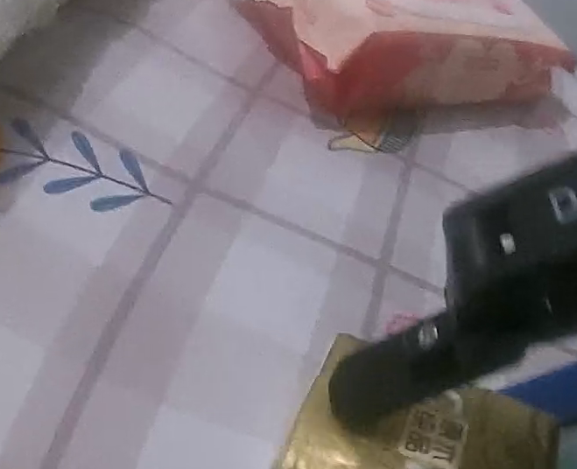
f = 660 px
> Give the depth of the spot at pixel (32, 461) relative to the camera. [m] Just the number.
0.165
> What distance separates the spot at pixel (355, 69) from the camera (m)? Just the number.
0.297
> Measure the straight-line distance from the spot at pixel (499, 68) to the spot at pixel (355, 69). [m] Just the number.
0.099
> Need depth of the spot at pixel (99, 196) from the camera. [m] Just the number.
0.233
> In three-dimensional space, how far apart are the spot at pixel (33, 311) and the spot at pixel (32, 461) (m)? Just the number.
0.049
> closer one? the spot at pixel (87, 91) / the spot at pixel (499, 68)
spot at pixel (87, 91)
